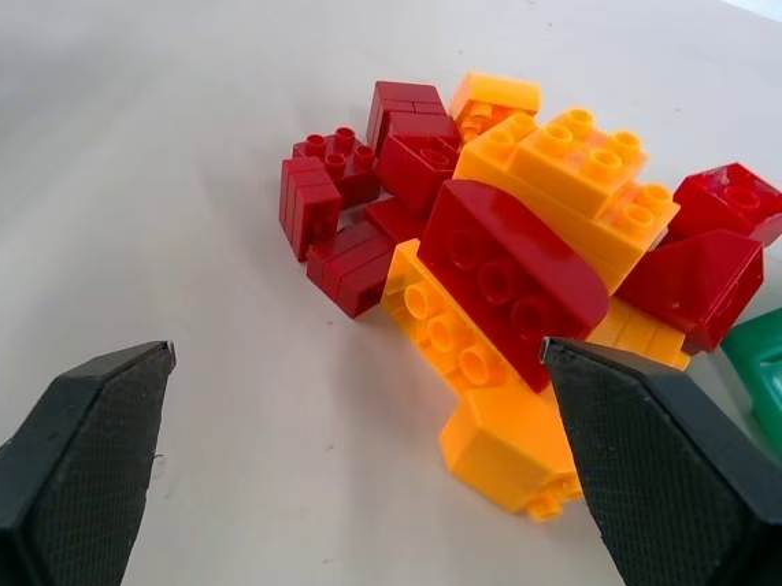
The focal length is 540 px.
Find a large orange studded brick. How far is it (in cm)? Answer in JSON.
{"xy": [567, 170], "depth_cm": 13.9}
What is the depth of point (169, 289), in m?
0.19
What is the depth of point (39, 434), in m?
0.07
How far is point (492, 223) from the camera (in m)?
0.14
